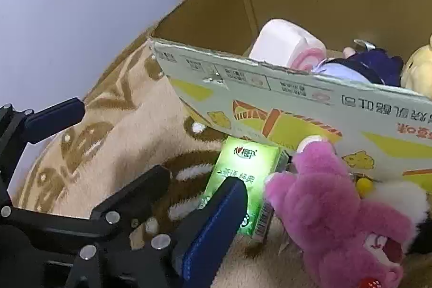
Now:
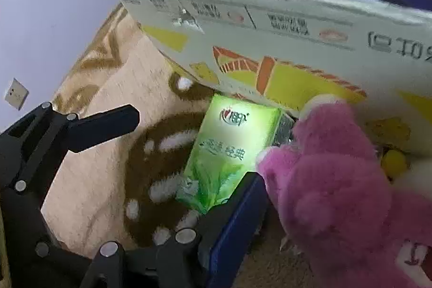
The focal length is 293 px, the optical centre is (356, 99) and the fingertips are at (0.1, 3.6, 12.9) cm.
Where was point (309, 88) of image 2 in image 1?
[303, 132]
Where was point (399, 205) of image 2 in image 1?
[366, 207]
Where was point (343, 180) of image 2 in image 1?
[327, 187]
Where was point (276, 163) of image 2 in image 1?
[279, 183]
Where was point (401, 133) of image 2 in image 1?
[368, 163]
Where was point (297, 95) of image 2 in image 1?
[293, 137]
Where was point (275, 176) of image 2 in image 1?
[278, 192]
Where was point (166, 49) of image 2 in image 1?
[189, 98]
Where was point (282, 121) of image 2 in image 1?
[281, 157]
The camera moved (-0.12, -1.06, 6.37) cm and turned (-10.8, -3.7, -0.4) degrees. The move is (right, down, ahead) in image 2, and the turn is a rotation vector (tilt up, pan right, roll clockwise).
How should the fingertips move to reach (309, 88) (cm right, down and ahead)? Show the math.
Same point in image 1: (303, 132)
Lens distortion: too large to triangulate
Depth by eye ≈ 13.8 cm
Right of the camera = (x - centre x) × depth / focal length = (309 - 356) × 13.8 / 293 = -2.2 cm
Down from the camera = (y - centre y) × depth / focal length = (88 - 99) × 13.8 / 293 = -0.5 cm
Offset = (right, down, depth) - fingertips = (-2.2, -0.5, 13.8) - (0.1, 3.6, 12.9) = (-2.3, -4.1, 0.9) cm
Between the fingers? no
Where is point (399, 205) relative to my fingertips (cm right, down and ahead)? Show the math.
Same point in image 1: (366, 207)
Lens distortion: small
With the camera's turn undone = (366, 207) rotated by (10.8, 3.7, 0.4) degrees = (384, 148)
Disparity in y = 148 - 205 = -57 px
Pixels from centre = 148 - 99 = 49 px
Depth = (focal length × move down - pixels from centre × move ahead) / disparity = (293 × (-1.06) - 49 × 6.37) / (-57) = (-310.58 - 312.13) / (-57) = -622.71 / (-57) = 10.9 cm
Right of the camera ≈ 1.7 cm
Down from the camera ≈ 4.2 cm
Offset = (right, down, depth) - fingertips = (1.7, 4.2, 10.9) - (0.1, 3.6, 12.9) = (1.6, 0.6, -2.0) cm
Between the fingers? yes
